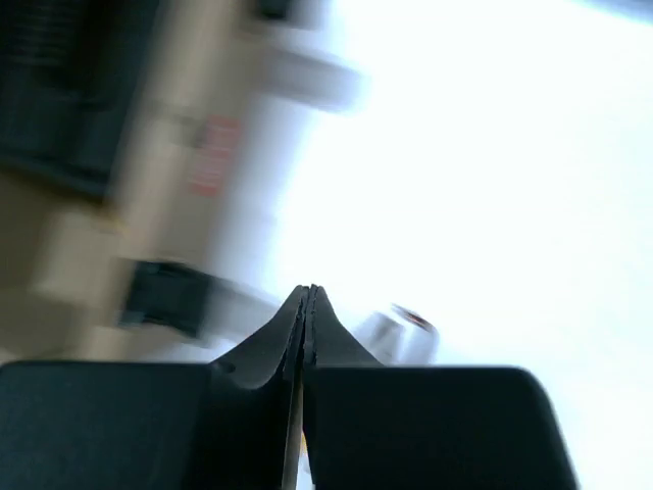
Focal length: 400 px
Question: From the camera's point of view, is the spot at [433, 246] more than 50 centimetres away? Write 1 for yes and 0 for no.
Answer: 0

